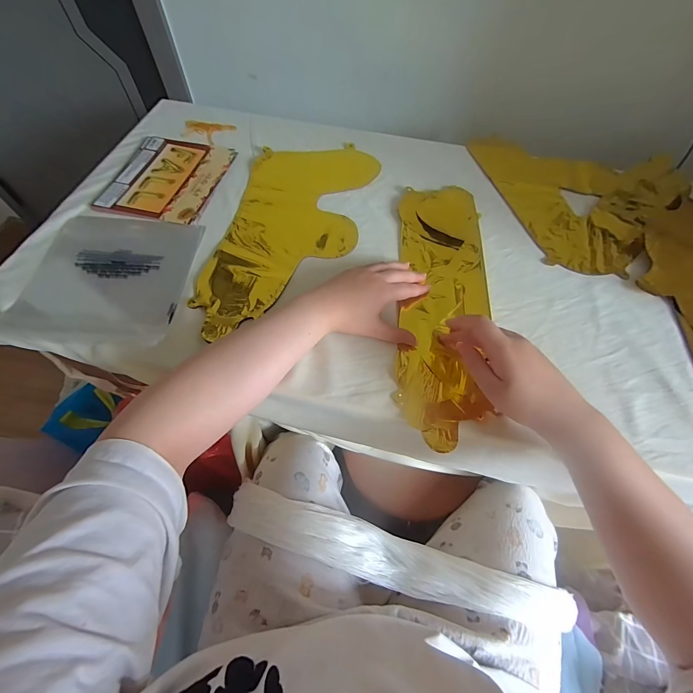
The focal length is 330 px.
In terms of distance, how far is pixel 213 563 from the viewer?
1.791 ft

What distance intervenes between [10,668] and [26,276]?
46.7 centimetres

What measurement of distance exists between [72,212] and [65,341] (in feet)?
0.798

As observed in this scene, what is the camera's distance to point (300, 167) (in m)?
0.577

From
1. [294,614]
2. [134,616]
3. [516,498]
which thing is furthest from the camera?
[516,498]

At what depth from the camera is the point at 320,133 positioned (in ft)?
2.076

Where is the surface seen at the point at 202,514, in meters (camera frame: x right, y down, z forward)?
(-0.254, 0.297, 0.582)

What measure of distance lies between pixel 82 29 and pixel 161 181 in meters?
0.660

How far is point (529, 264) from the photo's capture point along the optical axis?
495 mm

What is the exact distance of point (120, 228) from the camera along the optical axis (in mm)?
493

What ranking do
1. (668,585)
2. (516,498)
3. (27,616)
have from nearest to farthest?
(27,616) → (668,585) → (516,498)

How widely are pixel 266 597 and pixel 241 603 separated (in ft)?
0.110

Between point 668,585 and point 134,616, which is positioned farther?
point 668,585

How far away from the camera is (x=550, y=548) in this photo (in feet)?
1.741

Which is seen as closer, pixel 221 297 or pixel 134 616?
pixel 134 616

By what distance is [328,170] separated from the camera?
0.577 m

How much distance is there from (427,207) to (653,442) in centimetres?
43.5

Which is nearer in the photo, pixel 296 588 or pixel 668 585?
pixel 668 585

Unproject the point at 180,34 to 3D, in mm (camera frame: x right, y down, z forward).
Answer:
(-388, -731, 770)

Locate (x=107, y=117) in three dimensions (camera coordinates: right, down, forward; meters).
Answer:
(-0.994, -0.956, 1.371)

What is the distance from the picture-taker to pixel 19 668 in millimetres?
167

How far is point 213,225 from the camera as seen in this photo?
508mm

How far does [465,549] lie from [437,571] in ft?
0.258
